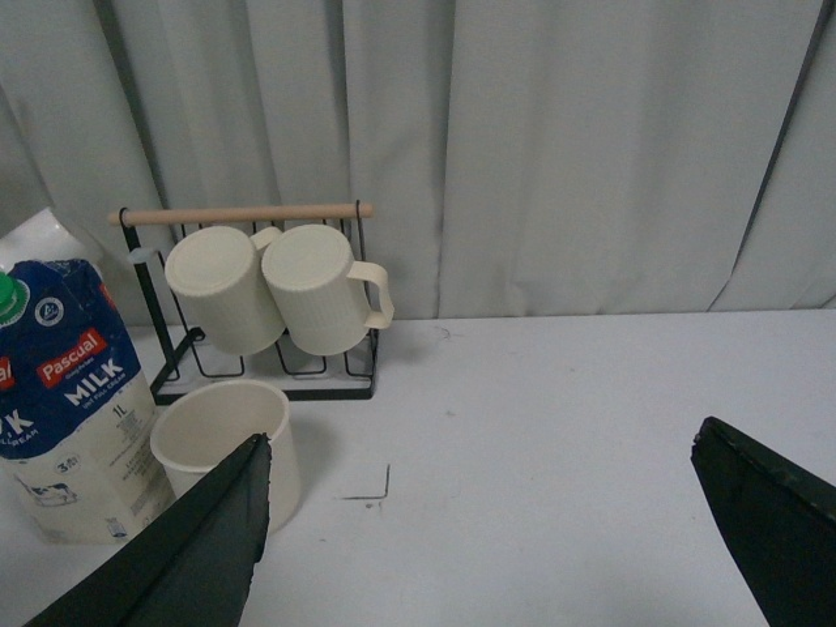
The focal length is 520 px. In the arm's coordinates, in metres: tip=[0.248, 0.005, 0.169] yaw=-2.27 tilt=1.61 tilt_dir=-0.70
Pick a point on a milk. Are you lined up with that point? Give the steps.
Milk: pixel (69, 418)
Going straight down, the gripper lands: below the picture
Gap right in the picture ≈ -0.222 m
Gap up in the picture ≈ 0.168 m
Picture right, in the arm's axes = (cos(yaw), sin(yaw)) = (cos(-2.27), sin(-2.27)) = (-0.644, -0.765)
Picture up, in the arm's axes = (-sin(yaw), cos(yaw)) = (0.765, -0.644)
Move = gap right × picture right + gap up × picture up = -0.222 × (-0.644, -0.765) + 0.168 × (0.765, -0.644) = (0.271, 0.062) m
Goal = tip + move = (0.248, 0.005) + (0.271, 0.062) = (0.519, 0.067) m
Length of the move = √(0.271² + 0.062²) = 0.278 m
Lined up (within 0.02 m)? 0.278 ≥ 0.02, so no
